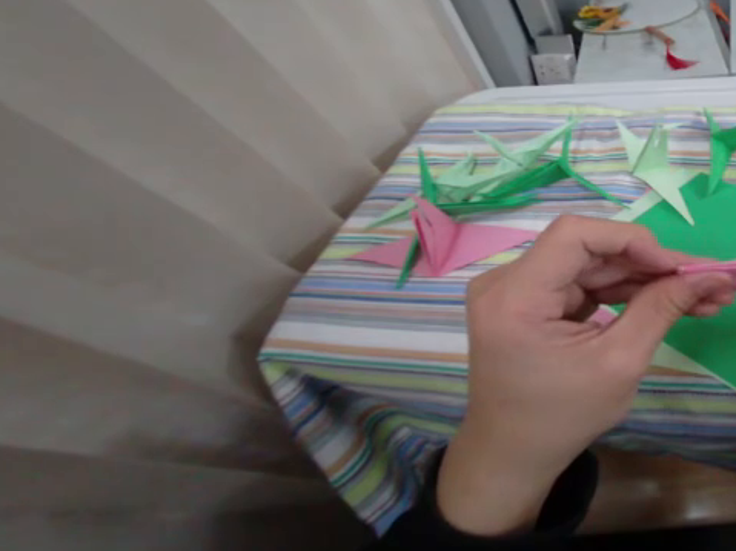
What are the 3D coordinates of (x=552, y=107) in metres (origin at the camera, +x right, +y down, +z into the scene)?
(0.136, -0.191, 0.408)

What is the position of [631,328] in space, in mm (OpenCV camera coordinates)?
(83, 31, 166)

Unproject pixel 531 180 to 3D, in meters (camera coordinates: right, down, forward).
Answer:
(0.097, -0.081, 0.342)

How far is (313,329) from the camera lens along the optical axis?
1.218 ft

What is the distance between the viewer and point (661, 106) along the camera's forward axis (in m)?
0.35

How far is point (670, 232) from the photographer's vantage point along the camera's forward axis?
27.4 cm

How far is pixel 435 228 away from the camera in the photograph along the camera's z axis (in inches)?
13.45

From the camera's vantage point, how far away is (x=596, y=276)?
18.6 centimetres

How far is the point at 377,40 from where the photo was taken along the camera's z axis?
1.532ft

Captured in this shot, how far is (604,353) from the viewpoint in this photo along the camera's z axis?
0.17 metres

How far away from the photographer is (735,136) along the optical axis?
10.67 inches

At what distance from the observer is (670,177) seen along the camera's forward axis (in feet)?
0.95
